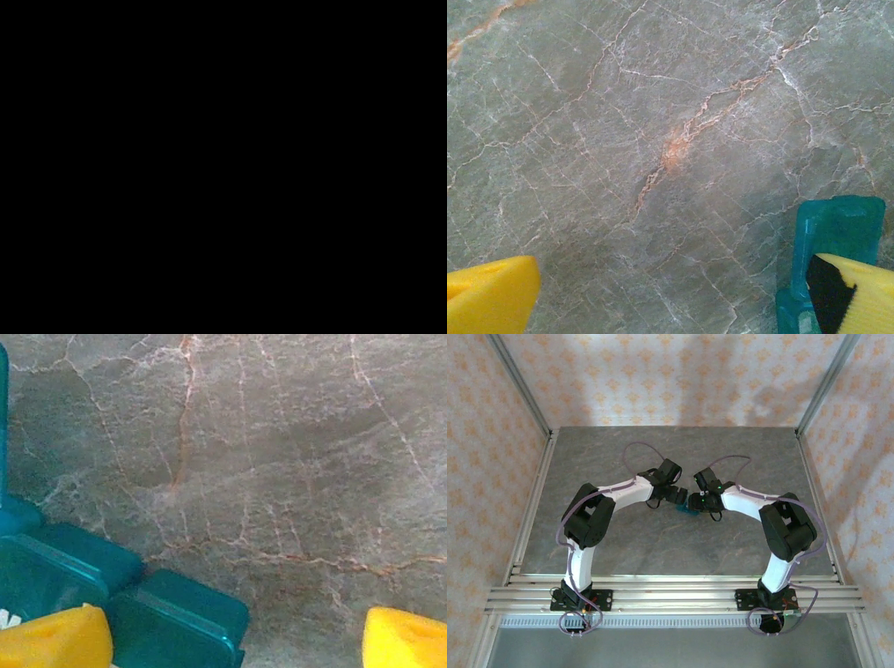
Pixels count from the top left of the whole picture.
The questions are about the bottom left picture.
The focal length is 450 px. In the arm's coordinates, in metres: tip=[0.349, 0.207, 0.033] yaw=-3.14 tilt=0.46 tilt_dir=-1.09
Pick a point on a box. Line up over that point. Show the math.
Box: at (46, 573)
Going straight down, the gripper lands at: (238, 624)
Offset right in the image ≈ -0.041 m
Offset up in the image ≈ 0.010 m
Image right, in the arm's axes = (cos(yaw), sin(yaw)) = (cos(-3.14), sin(-3.14)) = (-1.000, -0.002)
Image up, in the arm's axes = (-sin(yaw), cos(yaw)) = (0.002, -1.000)
Move = offset right × image right + offset up × image up = -0.041 × (-1.000, -0.002) + 0.010 × (0.002, -1.000) = (0.041, -0.010) m
Goal = tip + move = (0.349, 0.207) + (0.041, -0.010) = (0.390, 0.197) m
Distance to move = √(0.041² + (-0.010)²) = 0.042 m
Lined up to begin with (within 0.02 m)? 0.042 ≥ 0.02, so no
